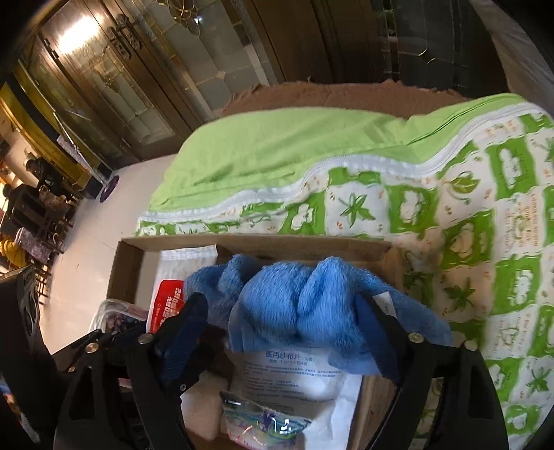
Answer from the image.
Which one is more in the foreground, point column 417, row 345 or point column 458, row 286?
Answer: point column 417, row 345
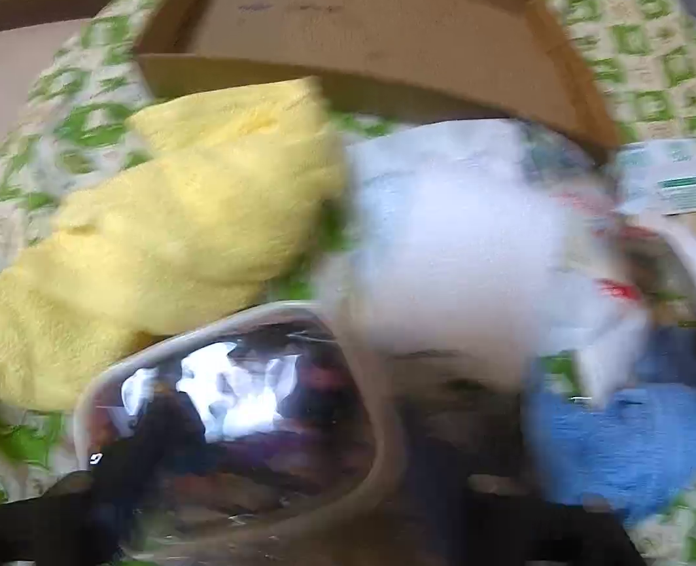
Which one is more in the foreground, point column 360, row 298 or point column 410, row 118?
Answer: point column 360, row 298
